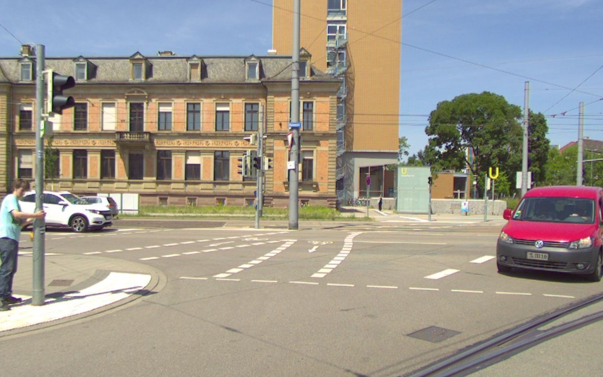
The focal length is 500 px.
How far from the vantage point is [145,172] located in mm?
43374

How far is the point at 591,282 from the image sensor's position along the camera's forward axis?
9.73 metres

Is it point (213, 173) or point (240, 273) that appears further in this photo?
point (213, 173)

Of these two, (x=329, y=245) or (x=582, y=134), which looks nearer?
(x=329, y=245)

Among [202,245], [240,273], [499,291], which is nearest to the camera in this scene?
[499,291]

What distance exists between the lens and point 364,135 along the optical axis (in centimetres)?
7165

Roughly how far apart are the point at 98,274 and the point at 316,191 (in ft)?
113

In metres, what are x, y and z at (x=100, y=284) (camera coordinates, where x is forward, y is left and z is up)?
(8.06, 3.39, -1.56)

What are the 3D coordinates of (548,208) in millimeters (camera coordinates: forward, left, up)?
(12093, -5507, -441)

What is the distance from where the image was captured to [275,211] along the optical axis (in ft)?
126

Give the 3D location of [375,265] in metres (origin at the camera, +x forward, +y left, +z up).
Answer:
(11.12, -1.58, -1.62)

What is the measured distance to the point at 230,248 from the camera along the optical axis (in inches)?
553

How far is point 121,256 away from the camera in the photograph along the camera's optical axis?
1236cm

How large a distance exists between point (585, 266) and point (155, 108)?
3908 centimetres

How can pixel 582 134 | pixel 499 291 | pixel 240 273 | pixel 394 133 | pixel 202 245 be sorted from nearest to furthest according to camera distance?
pixel 499 291 → pixel 240 273 → pixel 202 245 → pixel 582 134 → pixel 394 133

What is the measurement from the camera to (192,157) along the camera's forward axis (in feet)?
144

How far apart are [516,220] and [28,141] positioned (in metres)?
43.4

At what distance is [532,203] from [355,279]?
17.7ft

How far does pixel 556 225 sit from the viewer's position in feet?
34.3

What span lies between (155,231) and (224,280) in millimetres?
10673

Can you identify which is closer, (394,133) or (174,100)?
(174,100)

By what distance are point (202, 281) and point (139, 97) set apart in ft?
125

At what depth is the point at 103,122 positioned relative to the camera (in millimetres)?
43428
